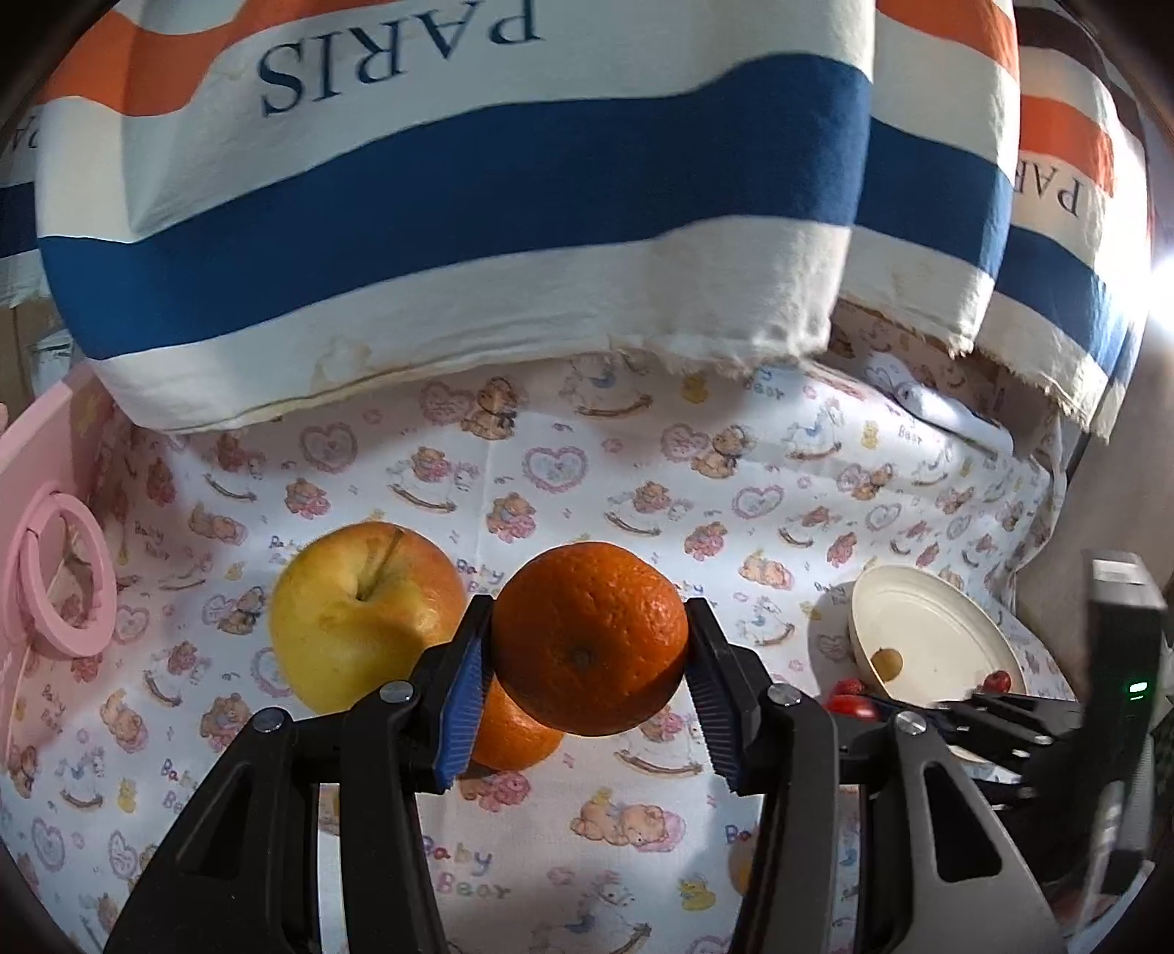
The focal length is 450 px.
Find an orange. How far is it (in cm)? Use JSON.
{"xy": [588, 641], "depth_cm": 9.3}
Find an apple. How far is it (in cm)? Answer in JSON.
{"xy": [373, 594], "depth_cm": 15.1}
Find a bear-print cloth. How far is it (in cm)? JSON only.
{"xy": [760, 492], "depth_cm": 27.4}
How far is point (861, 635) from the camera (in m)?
0.258
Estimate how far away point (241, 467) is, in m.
0.215
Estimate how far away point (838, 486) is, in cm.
27.7
